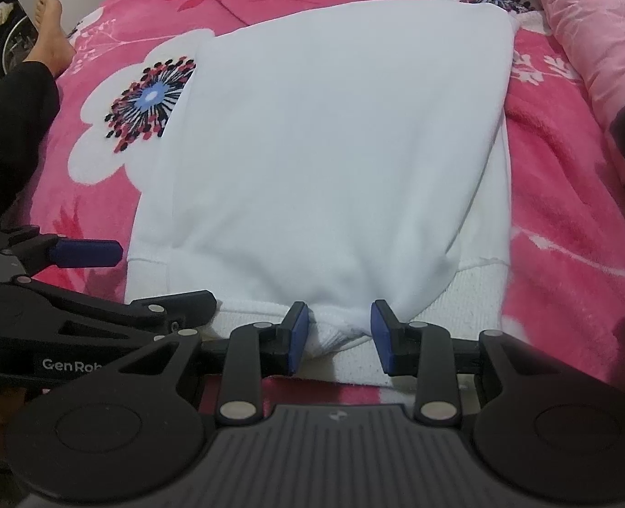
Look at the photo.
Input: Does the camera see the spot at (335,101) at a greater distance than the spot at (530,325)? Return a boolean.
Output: True
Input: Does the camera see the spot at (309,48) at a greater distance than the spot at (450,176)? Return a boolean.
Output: True
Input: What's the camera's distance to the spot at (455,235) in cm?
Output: 14.9 centimetres.
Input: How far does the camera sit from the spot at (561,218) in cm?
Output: 16.7 centimetres.
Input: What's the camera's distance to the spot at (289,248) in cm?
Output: 15.7 centimetres.
